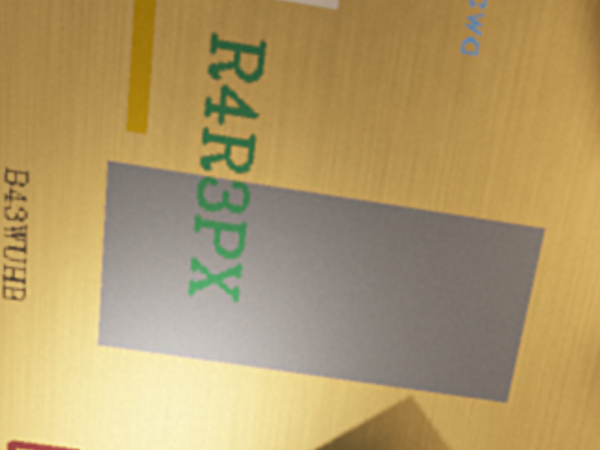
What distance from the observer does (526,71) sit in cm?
21.3

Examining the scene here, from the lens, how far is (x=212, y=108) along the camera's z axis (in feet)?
0.73

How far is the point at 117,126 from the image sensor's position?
0.23m

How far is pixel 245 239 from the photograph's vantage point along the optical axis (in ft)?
0.76

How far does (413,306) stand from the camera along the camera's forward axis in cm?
23.2
